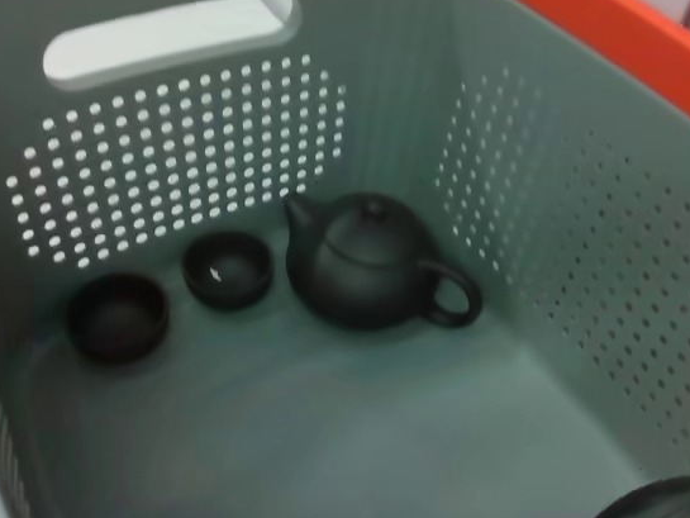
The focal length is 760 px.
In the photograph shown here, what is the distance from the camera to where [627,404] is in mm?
369

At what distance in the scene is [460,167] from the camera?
41.0 cm

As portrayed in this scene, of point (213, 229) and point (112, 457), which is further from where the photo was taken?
point (213, 229)

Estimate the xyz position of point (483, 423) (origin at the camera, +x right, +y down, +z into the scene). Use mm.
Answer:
(69, 83, 385)

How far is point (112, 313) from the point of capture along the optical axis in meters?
0.388

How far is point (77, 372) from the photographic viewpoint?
1.259ft

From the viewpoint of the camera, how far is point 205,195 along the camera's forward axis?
0.402 metres

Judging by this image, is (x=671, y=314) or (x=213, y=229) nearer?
(x=671, y=314)

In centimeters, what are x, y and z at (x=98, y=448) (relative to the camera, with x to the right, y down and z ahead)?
(-11.3, 8.7, 35.9)

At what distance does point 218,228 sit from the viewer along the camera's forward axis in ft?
1.384

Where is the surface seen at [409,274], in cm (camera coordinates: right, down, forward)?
(3.4, 0.8, 39.8)

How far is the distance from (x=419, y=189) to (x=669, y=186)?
165 mm

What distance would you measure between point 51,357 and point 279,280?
0.407ft

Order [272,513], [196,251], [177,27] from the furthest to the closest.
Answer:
[177,27]
[196,251]
[272,513]

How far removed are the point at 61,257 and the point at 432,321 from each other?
0.194 metres

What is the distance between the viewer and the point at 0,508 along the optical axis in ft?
0.583

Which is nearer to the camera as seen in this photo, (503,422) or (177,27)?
(503,422)

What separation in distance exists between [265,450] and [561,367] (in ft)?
0.519

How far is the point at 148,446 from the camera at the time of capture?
0.361 metres

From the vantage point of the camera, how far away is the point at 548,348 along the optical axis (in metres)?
0.403

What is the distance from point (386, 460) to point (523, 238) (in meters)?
0.130

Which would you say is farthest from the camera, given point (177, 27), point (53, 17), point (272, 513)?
point (177, 27)

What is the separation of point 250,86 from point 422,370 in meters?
0.169
